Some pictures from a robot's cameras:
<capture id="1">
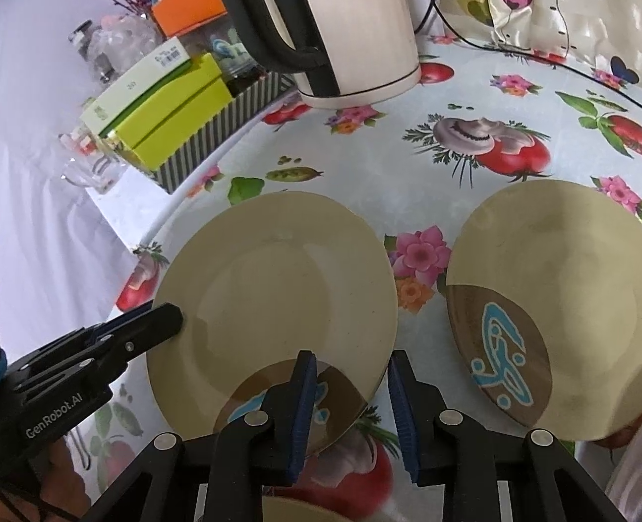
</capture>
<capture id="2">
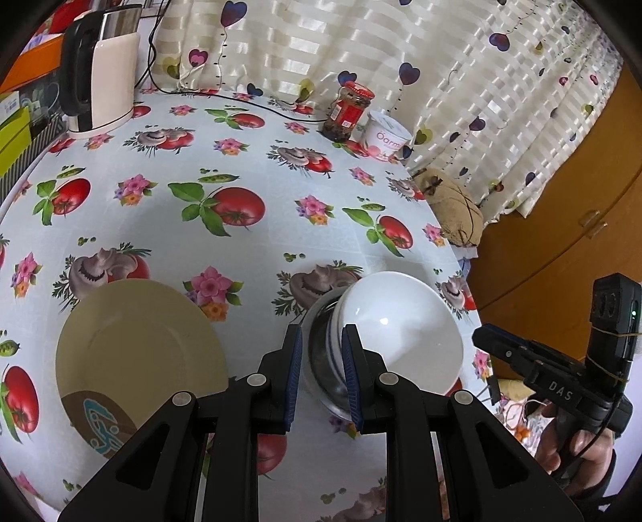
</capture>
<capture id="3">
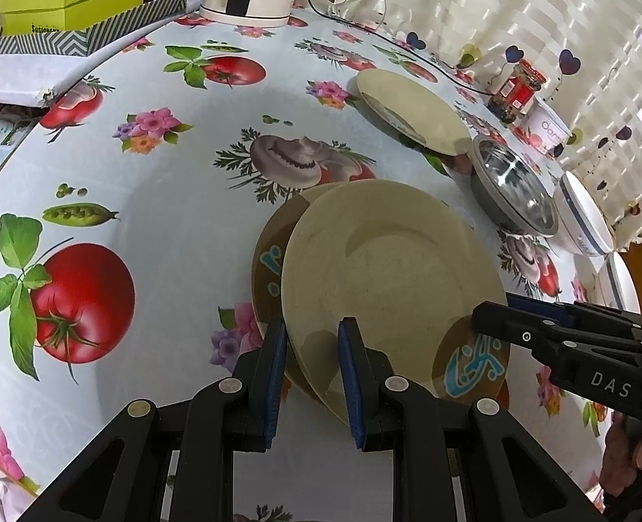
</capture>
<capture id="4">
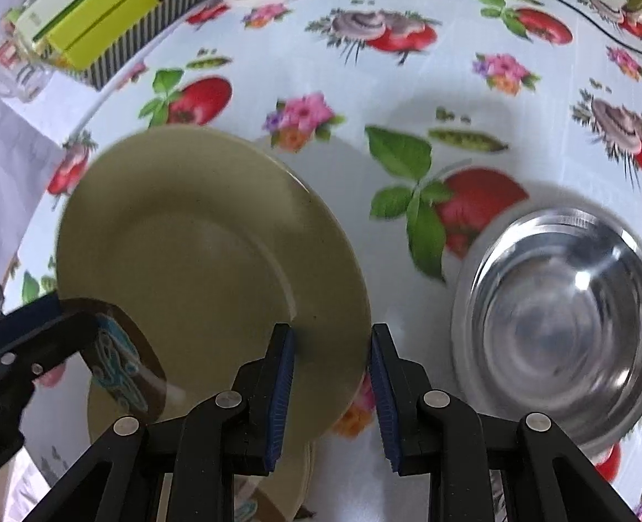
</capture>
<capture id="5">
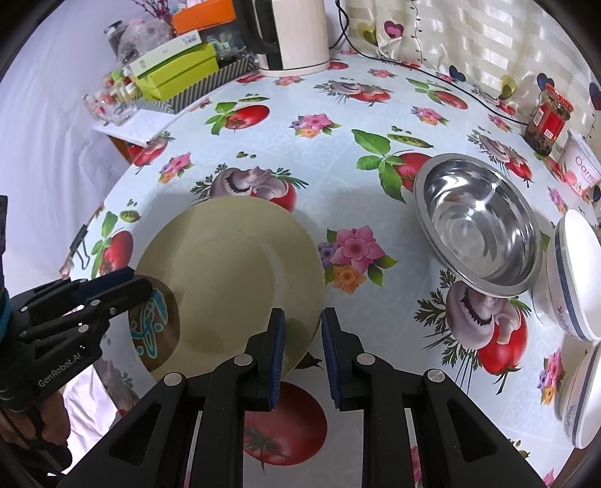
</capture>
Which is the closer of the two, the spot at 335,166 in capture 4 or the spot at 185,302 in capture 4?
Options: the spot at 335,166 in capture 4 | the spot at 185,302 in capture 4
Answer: the spot at 185,302 in capture 4
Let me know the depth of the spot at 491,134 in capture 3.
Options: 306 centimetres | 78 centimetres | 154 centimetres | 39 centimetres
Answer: 39 centimetres
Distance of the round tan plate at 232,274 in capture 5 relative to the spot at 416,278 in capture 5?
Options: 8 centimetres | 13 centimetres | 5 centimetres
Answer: 13 centimetres
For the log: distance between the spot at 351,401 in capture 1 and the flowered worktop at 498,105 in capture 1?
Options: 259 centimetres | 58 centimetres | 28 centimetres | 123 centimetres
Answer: 28 centimetres
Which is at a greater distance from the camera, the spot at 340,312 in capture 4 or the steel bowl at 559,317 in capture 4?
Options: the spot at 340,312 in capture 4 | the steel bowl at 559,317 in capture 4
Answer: the steel bowl at 559,317 in capture 4
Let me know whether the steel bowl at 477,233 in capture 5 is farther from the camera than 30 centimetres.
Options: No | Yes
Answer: No
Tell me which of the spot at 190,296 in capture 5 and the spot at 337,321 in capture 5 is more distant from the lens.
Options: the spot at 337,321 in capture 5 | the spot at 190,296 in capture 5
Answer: the spot at 190,296 in capture 5
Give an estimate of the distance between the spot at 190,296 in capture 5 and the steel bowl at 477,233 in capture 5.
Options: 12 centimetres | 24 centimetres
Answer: 24 centimetres
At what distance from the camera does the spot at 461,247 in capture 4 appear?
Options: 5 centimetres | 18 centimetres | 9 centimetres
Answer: 18 centimetres
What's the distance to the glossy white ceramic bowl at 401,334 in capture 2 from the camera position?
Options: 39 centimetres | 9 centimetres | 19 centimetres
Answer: 19 centimetres
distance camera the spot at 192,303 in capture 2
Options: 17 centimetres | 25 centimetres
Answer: 17 centimetres
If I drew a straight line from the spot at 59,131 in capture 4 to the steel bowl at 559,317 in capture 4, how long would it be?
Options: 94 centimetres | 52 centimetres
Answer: 52 centimetres
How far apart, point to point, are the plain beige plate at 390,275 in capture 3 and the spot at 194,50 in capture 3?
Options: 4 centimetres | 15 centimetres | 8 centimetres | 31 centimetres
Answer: 31 centimetres
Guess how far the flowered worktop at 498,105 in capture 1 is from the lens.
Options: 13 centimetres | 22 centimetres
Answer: 22 centimetres
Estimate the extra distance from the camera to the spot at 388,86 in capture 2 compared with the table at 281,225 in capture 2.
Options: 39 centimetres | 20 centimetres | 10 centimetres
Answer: 20 centimetres
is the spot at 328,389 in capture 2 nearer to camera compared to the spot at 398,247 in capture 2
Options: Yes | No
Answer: Yes
